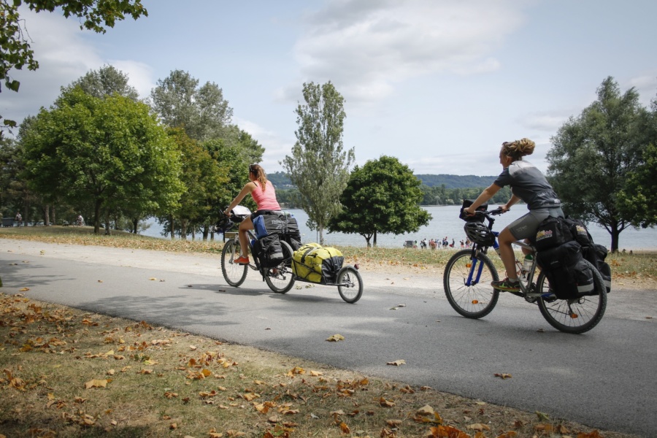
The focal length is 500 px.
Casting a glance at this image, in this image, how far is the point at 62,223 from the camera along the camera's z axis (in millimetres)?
71812

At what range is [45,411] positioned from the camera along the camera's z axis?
351 cm

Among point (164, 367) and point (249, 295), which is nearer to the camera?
point (164, 367)

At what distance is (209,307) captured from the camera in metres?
7.18

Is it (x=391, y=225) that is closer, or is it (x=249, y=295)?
(x=249, y=295)

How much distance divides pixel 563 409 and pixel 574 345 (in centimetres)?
172

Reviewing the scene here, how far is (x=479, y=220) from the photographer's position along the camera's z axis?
245 inches

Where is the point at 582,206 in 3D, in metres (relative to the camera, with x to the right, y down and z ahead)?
(19.57, -0.93, 38.44)

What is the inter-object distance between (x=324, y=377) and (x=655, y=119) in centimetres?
3816

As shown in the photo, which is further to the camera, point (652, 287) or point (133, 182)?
point (133, 182)

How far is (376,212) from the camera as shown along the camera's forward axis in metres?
52.2

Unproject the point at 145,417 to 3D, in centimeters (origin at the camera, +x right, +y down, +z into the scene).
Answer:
(-124, 135, 339)

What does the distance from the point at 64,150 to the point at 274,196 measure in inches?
1137

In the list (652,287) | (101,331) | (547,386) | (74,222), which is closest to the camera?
(547,386)

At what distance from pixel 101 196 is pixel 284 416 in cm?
3392

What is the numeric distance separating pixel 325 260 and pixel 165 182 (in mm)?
30108

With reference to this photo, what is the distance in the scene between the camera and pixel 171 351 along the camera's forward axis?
16.4ft

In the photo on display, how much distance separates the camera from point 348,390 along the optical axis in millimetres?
3754

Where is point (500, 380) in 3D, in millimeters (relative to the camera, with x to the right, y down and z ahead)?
(1367, 1285, 3973)

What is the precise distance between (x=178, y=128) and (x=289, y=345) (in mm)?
42295

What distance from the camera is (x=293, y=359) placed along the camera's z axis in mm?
4695

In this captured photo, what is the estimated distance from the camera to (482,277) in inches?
248

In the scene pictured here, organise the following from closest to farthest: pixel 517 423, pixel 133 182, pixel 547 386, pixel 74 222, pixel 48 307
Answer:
1. pixel 517 423
2. pixel 547 386
3. pixel 48 307
4. pixel 133 182
5. pixel 74 222
